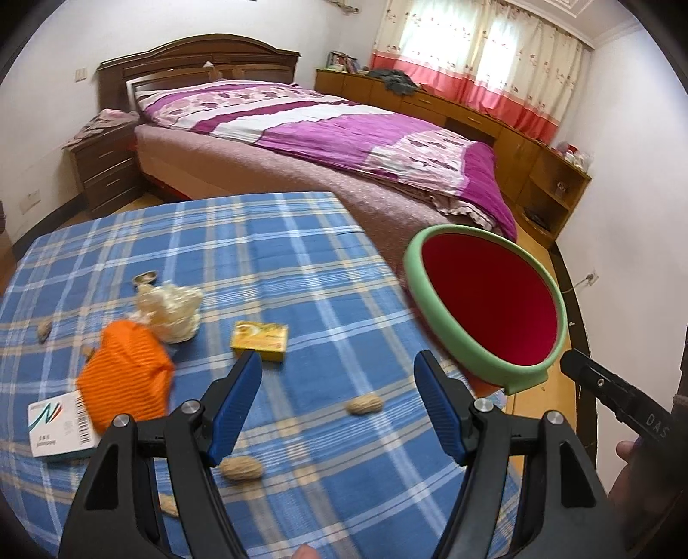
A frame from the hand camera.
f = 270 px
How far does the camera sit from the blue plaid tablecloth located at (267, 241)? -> 0.304 metres.
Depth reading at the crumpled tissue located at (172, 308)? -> 0.158 metres.
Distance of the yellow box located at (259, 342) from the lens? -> 0.192 metres.
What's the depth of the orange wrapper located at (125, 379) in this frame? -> 0.120 metres.
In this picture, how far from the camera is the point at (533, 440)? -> 0.055 metres.
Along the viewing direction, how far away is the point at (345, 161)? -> 0.736 metres.
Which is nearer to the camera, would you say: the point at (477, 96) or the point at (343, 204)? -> The point at (343, 204).
